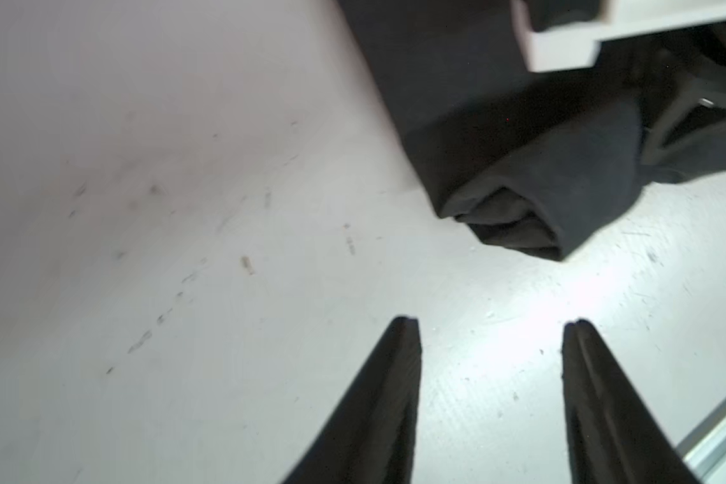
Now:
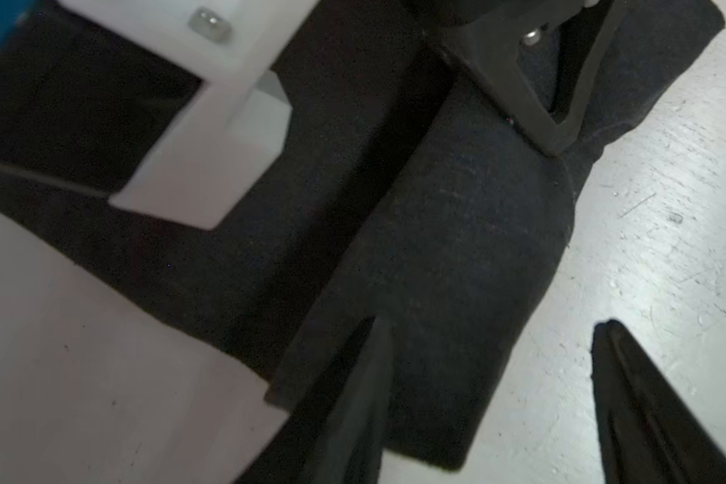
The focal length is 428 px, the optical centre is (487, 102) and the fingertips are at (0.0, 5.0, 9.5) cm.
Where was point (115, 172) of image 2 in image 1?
[539, 23]
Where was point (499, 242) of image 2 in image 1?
[588, 190]
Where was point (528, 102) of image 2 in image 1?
[664, 127]
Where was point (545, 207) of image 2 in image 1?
[616, 193]
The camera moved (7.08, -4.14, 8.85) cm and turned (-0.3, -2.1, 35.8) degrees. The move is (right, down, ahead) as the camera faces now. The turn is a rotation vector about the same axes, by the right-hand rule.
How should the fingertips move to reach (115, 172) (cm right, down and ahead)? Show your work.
In image 1: (539, 23)
Lens distortion: small
Corrected for the turn = (539, 23) rotated by (0.3, 2.1, -35.8) degrees = (497, 0)
Shift in x = 497 − 115 = 382 px
Pixels from centre = 497 − 487 = 10 px
Depth = (focal length × move right − pixels from centre × move ahead) ÷ shift = (428 × 7.08 − 10 × 8.85) ÷ 382 = (3030.24 − 88.5) ÷ 382 = 2941.74 ÷ 382 = 7.7 cm
Right of the camera = (x − centre x) × depth ÷ focal length = (115 − 487) × 7.7 ÷ 428 = -6.7 cm
Down from the camera = (y − centre y) × depth ÷ focal length = (172 − 102) × 7.7 ÷ 428 = 1.3 cm
Offset = (right, down, depth) − fingertips = (-6.7, 1.3, 7.7) − (0.0, 5.0, 9.5) = (-6.7, -3.7, -1.8) cm
Is that point where the fingertips would close? no
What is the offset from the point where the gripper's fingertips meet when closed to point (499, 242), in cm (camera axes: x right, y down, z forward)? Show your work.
In image 1: (588, 190)
Lens distortion: small
Corrected for the turn = (588, 190) rotated by (0.3, 2.1, -35.8) degrees = (636, 108)
Shift in x = 636 − 499 = 137 px
Pixels from centre = 636 − 487 = 149 px
Depth = (focal length × move right − pixels from centre × move ahead) ÷ shift = (428 × 7.08 − 149 × 8.85) ÷ 137 = (3030.24 − 1318.65) ÷ 137 = 1711.59 ÷ 137 = 12.5 cm
Right of the camera ≈ 0.3 cm
Down from the camera ≈ 3.8 cm
Offset = (right, down, depth) − fingertips = (0.3, 3.8, 12.5) − (0.0, 5.0, 9.5) = (0.3, -1.2, 3.0) cm
Is that point where the fingertips would close? no
